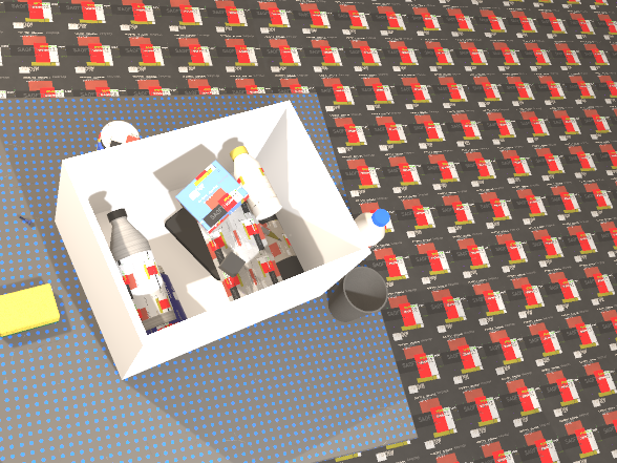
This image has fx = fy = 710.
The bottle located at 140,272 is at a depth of 1.07m.
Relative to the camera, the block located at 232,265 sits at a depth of 1.11m.
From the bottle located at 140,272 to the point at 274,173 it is 0.36m.
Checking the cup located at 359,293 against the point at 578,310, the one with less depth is the cup located at 359,293.
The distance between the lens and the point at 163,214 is 1.28m.
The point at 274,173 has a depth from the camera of 1.32m.
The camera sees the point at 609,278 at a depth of 2.72m.
